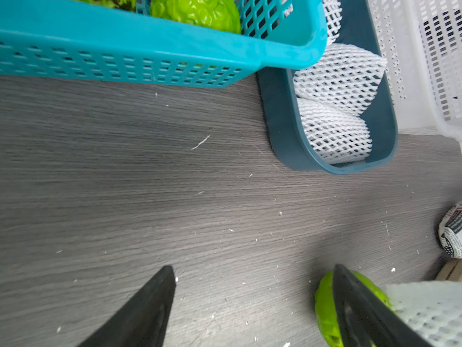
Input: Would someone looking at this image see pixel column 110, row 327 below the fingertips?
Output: Yes.
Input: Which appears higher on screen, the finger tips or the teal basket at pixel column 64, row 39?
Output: In the shot, the teal basket at pixel column 64, row 39 appears higher than the finger tips.
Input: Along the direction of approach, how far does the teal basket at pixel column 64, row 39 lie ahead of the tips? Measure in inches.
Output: The remaining forward travel before the fingers are even with the teal basket at pixel column 64, row 39 is 0.7 inches.
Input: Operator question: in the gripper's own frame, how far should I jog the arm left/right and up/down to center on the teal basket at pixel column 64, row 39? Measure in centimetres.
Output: In the tool frame, pointing the fingers straight at the teal basket at pixel column 64, row 39 calls for a shift of 6.5 centimetres left and 9.5 centimetres up.
